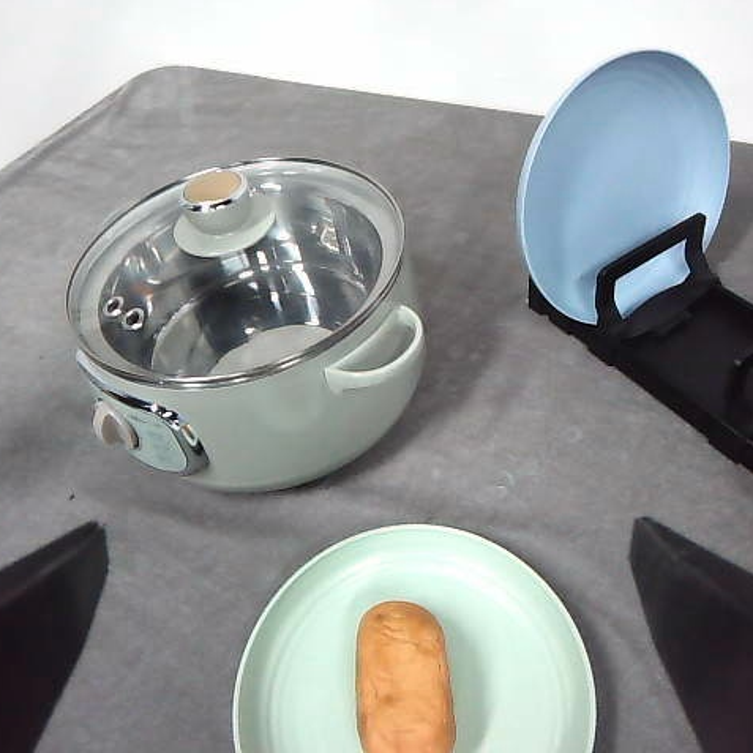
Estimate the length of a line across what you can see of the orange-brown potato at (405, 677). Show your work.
Real size ≈ 4.8 cm
Endpoints: (357, 677), (449, 677)
Size in the image = 449 - 357 = 92 px
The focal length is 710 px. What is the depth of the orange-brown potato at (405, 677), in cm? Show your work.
Depth = focal length · real size / size in the image = 710 · 4.8 / 92 = 37.0 cm
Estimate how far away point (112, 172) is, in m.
0.885
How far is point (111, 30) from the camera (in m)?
1.093
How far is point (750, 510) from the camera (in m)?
0.464
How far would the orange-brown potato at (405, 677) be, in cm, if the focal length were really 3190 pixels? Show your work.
Depth = focal length · real size / size in the image = 3190 · 4.8 / 92 = 166.4 cm
